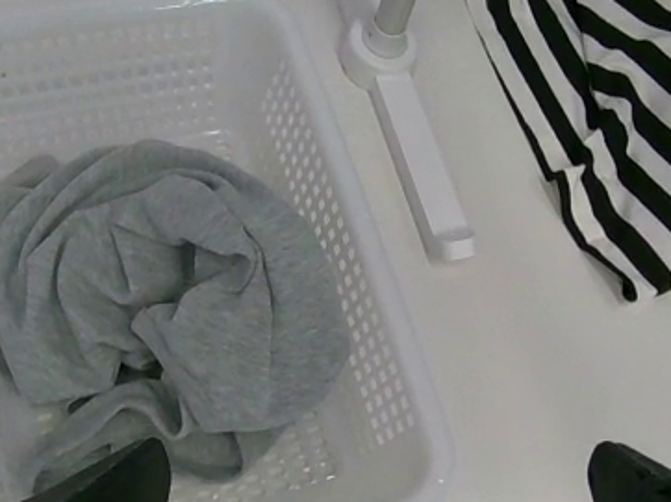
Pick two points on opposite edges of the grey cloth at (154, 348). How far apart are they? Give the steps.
Real size: about 19.0 cm
Endpoints: (122, 146), (172, 461)
Size in pixels = sqrt((172 - 122)^2 + (461 - 146)^2) = 319 px
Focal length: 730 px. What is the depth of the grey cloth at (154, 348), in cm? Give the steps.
Distance = focal length * real size / size in pixels = 730 * 19.0 / 319 = 43.5 cm
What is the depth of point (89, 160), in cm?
44.1
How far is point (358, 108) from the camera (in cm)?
56.2
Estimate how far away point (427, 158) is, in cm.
54.2
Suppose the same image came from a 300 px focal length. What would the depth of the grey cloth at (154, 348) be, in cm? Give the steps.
Distance = focal length * real size / size in pixels = 300 * 19.0 / 319 = 17.9 cm
